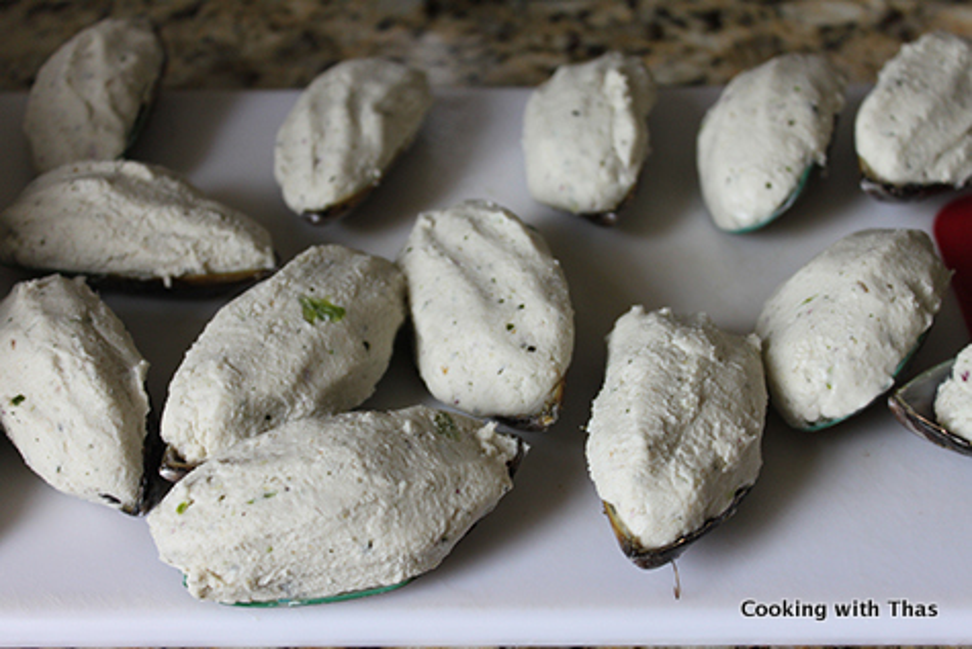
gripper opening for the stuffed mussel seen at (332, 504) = 4.3 cm
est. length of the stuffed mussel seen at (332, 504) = 9.0 cm
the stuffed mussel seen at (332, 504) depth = 34.3 cm
